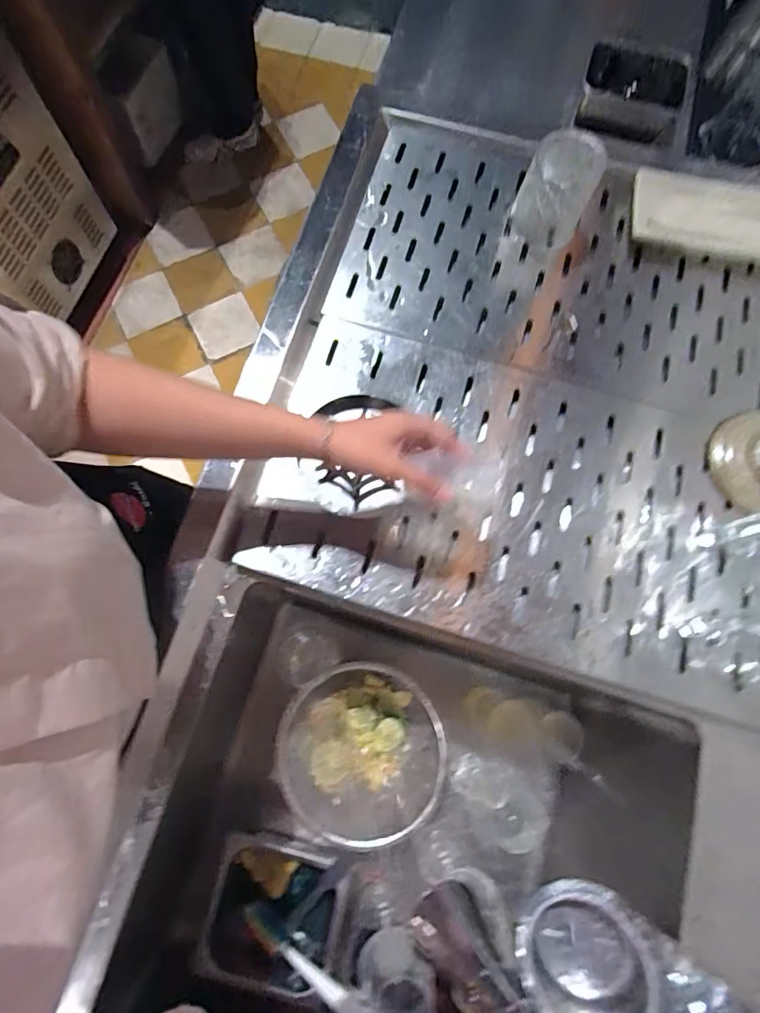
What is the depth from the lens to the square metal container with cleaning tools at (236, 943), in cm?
64.8
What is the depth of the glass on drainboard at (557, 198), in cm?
58.2
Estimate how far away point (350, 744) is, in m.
0.692
